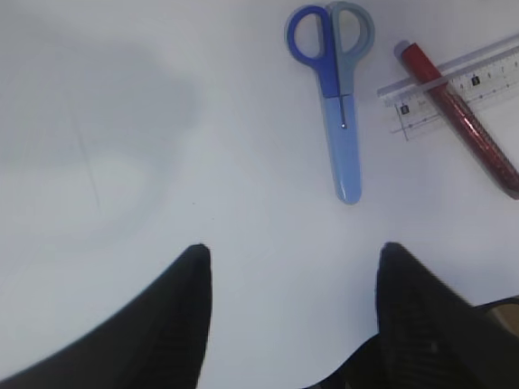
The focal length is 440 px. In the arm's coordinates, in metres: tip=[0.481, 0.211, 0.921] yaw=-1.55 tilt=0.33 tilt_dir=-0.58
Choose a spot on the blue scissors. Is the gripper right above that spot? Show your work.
Blue scissors: at (336, 90)
Going straight down, the gripper lands at: (244, 185)
Offset right in the image ≈ 0.055 m
Offset up in the image ≈ 0.057 m
Image right, in the arm's axes = (cos(yaw), sin(yaw)) = (cos(-1.55), sin(-1.55)) = (0.021, -1.000)
Image up, in the arm's axes = (-sin(yaw), cos(yaw)) = (1.000, 0.021)
Move = offset right × image right + offset up × image up = 0.055 × (0.021, -1.000) + 0.057 × (1.000, 0.021) = (0.058, -0.054) m
Target = tip + move = (0.481, 0.211) + (0.058, -0.054) = (0.539, 0.157) m
Distance to move = √(0.058² + (-0.054)²) = 0.079 m
Lined up (within 0.02 m)? 0.079 ≥ 0.02, so no
